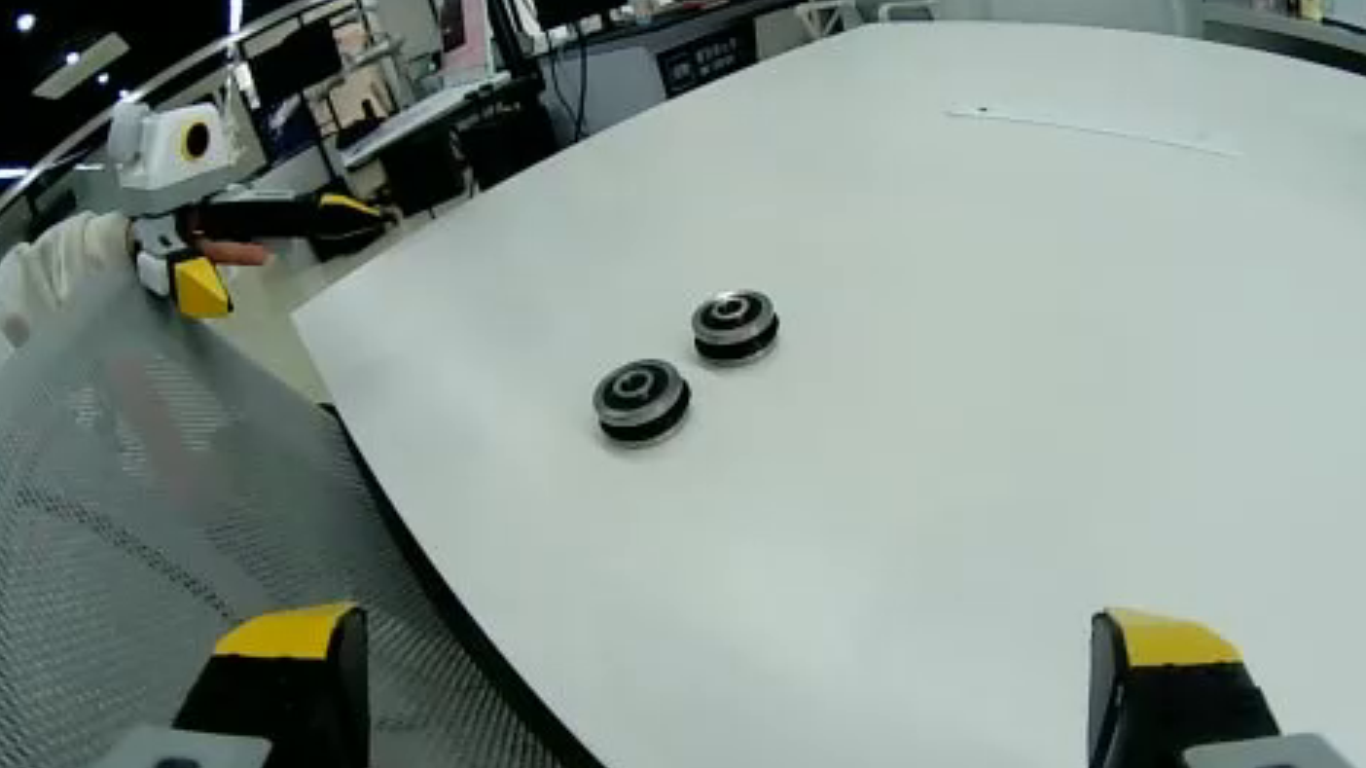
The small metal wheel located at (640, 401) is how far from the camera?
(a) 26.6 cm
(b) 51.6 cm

(a) 26.6 cm

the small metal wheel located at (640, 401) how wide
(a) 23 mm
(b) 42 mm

(b) 42 mm

